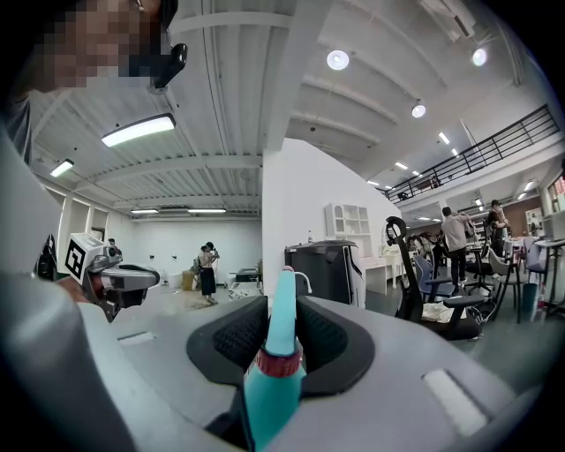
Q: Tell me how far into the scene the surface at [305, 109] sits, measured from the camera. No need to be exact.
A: 4.2 m.
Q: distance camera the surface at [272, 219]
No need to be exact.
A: 1.6 m.
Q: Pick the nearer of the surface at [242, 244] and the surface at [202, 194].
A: The surface at [202, 194].
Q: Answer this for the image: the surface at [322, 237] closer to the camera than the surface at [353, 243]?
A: Nope.
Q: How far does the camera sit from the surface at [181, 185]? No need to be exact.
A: 2.8 m.
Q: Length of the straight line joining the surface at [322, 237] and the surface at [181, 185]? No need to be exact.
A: 3.6 m.
